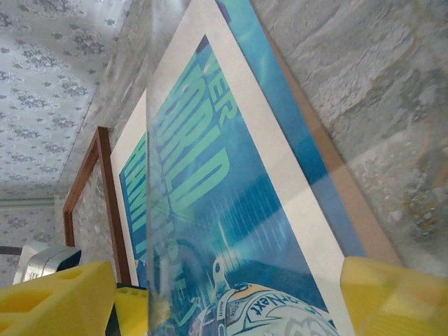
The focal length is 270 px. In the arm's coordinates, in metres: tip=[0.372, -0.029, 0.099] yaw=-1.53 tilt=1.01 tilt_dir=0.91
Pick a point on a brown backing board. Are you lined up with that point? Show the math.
Brown backing board: at (336, 168)
Going straight down, the gripper lands at: (348, 245)
Offset right in the picture: about -0.002 m
Offset up in the picture: about 0.042 m
Picture right, in the arm's axes = (cos(yaw), sin(yaw)) = (cos(-1.53), sin(-1.53)) = (0.041, -0.999)
Picture up, in the arm's axes = (-sin(yaw), cos(yaw)) = (0.999, 0.041)
Move = offset right * picture right + offset up * picture up = -0.002 * (0.041, -0.999) + 0.042 * (0.999, 0.041) = (0.042, 0.004) m
Goal = tip + move = (0.372, -0.029) + (0.042, 0.004) = (0.414, -0.025) m
Length of the move = sqrt(0.042^2 + 0.004^2) = 0.042 m
Lined up (within 0.02 m)? 0.042 >= 0.02, so no
